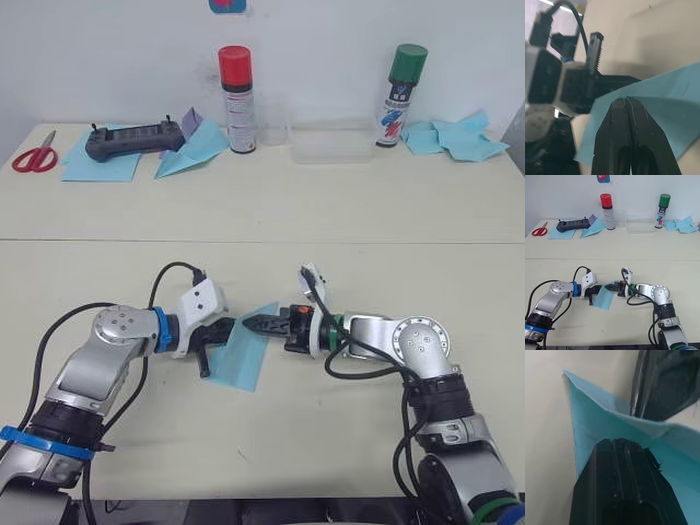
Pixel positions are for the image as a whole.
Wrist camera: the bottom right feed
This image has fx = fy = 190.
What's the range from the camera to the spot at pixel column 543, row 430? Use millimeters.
Approx. 97 millimeters.
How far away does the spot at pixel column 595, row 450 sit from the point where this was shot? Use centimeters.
Approx. 7.3 centimeters.
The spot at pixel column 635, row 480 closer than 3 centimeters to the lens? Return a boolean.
False
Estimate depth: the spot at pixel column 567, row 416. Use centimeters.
Approx. 10.0 centimeters.
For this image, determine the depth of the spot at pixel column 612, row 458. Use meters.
Approx. 0.069 meters.
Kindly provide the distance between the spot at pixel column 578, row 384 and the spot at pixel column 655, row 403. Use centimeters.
Approx. 4.6 centimeters.
